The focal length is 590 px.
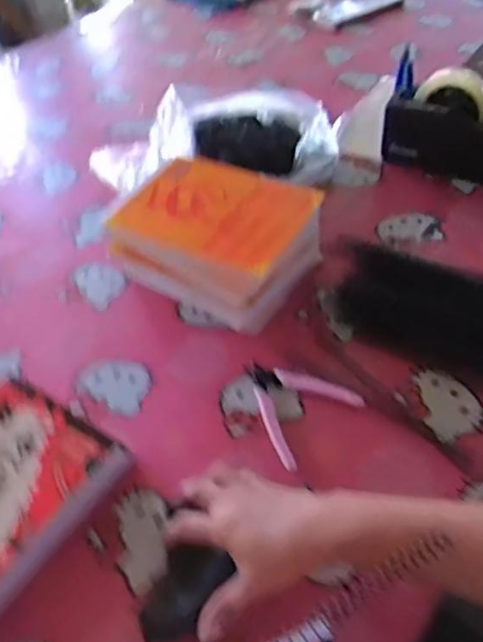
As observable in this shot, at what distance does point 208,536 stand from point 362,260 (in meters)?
0.367

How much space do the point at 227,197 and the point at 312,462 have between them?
29.0cm

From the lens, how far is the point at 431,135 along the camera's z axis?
0.790 m

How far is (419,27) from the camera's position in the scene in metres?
1.130

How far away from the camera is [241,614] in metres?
0.438

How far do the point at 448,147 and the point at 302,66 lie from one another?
48.1 cm

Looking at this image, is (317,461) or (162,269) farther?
(162,269)

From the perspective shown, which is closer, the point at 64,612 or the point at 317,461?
the point at 64,612

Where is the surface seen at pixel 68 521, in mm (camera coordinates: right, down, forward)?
(-139, 162, 487)

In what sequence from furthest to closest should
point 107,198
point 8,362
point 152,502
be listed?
point 107,198
point 8,362
point 152,502

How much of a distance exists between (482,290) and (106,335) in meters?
0.422

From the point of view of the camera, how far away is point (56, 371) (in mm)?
649

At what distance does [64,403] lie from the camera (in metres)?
0.610

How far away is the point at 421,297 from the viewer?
0.643 m

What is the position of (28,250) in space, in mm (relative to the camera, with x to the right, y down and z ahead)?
(-288, -96, 798)

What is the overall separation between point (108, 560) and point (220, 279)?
0.279 meters

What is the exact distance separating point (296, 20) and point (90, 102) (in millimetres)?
484

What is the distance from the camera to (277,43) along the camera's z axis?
3.880ft

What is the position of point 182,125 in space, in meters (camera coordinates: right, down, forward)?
(-0.090, -0.302, 0.900)

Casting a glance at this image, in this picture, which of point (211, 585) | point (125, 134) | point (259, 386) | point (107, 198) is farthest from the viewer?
point (125, 134)

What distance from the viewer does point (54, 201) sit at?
34.20 inches

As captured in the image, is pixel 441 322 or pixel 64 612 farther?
pixel 441 322

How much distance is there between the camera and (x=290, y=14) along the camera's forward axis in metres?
1.275
